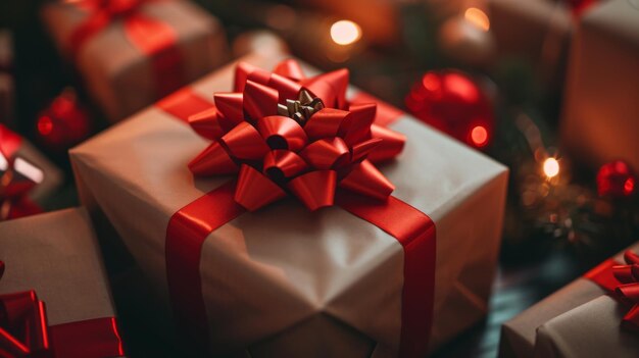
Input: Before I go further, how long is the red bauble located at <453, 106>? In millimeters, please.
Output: 58 millimeters.
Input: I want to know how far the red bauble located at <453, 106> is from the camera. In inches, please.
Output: 27.2 inches.
